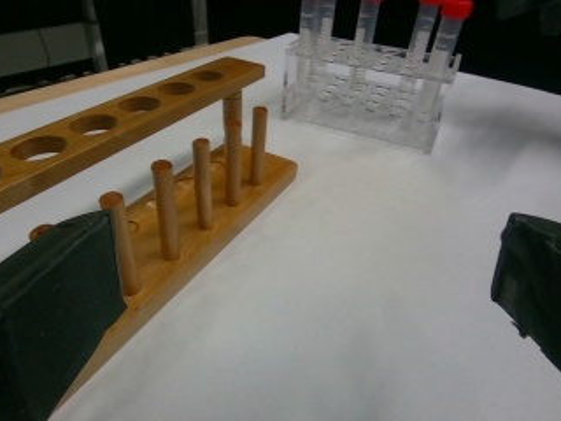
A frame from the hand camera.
What's the depth of point [209, 137] in this frame? Spell it out. thirty-six centimetres
Find the depth of point [179, 76]. Spell it out. twenty-four centimetres
How much distance lies between point [58, 220] and point [426, 144], point to point? Spell it out. thirty-two centimetres
Which of point [58, 220] and point [426, 144] is at the front, depth-wise? point [58, 220]
Report the depth value at point [272, 295]. Spell it out. twenty-two centimetres
is point [62, 197] closer than 40 centimetres to the camera
True or false? true
